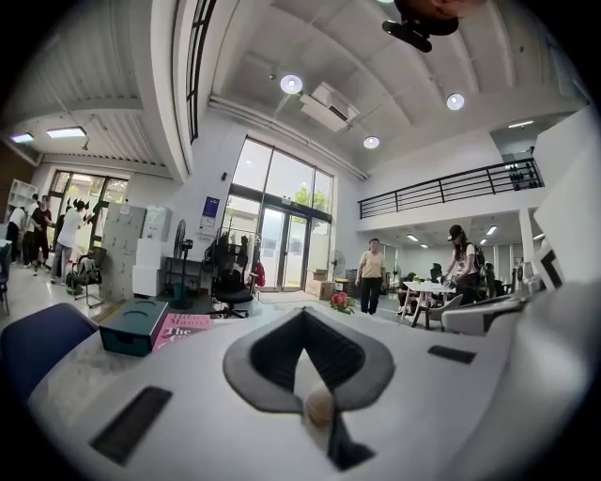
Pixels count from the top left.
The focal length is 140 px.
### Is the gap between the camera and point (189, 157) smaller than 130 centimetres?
Nope

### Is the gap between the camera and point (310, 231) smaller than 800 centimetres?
Yep

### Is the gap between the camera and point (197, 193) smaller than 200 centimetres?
Nope

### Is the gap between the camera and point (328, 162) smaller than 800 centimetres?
Yep

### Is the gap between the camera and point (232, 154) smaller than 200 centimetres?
Nope

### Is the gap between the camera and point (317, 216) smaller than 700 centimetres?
Yep

